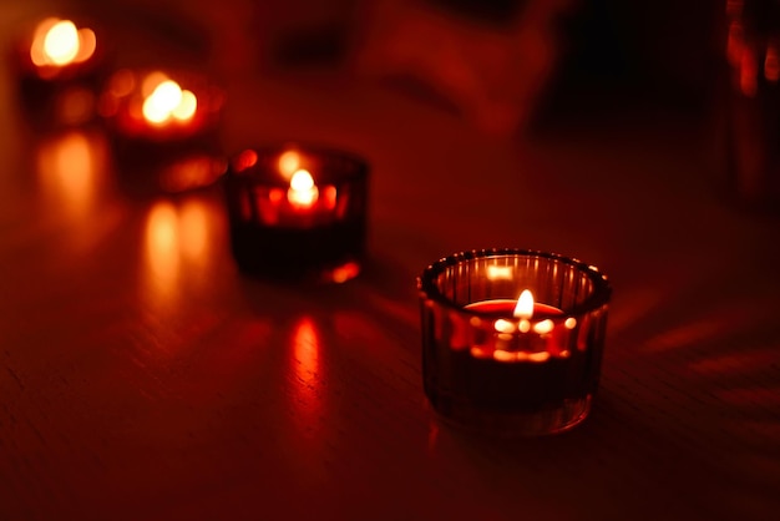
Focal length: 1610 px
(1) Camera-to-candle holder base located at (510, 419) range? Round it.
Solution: 47 cm.
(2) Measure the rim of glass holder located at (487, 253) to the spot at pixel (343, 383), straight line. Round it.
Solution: 6 cm.
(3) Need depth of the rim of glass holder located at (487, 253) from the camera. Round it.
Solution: 50 cm.
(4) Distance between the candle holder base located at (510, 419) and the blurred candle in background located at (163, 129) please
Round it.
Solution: 28 cm.
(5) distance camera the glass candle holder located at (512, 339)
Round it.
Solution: 46 cm.
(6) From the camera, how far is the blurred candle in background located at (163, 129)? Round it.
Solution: 69 cm.
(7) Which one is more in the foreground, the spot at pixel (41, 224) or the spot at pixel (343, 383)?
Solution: The spot at pixel (343, 383).
